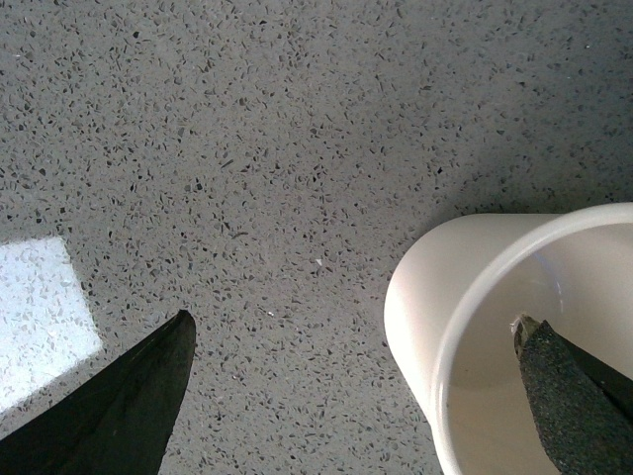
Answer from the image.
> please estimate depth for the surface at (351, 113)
In camera coordinates, the surface at (351, 113) has a depth of 0.166 meters.
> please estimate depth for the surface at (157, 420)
In camera coordinates, the surface at (157, 420) has a depth of 0.082 meters.
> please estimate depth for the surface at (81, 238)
In camera coordinates, the surface at (81, 238) has a depth of 0.167 meters.
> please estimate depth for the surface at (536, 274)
In camera coordinates, the surface at (536, 274) has a depth of 0.170 meters.
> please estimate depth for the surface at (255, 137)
In camera coordinates, the surface at (255, 137) has a depth of 0.166 meters.
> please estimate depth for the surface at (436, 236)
In camera coordinates, the surface at (436, 236) has a depth of 0.151 meters.
